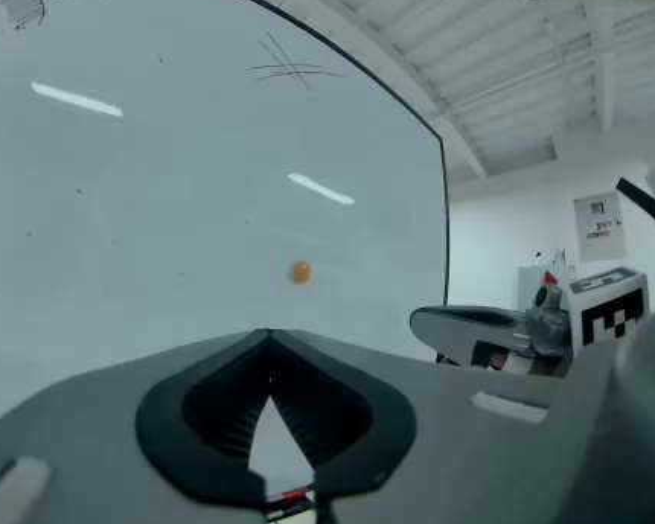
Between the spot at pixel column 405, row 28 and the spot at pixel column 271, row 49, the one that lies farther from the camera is the spot at pixel column 405, row 28.
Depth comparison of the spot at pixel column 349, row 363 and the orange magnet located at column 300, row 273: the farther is the orange magnet located at column 300, row 273.
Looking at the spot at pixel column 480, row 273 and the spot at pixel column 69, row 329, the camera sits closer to the spot at pixel column 69, row 329.
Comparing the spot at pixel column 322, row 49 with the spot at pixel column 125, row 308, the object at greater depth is the spot at pixel column 322, row 49.
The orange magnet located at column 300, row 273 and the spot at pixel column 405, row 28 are 201.8 centimeters apart.
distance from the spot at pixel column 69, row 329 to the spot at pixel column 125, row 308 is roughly 6.6 centimeters
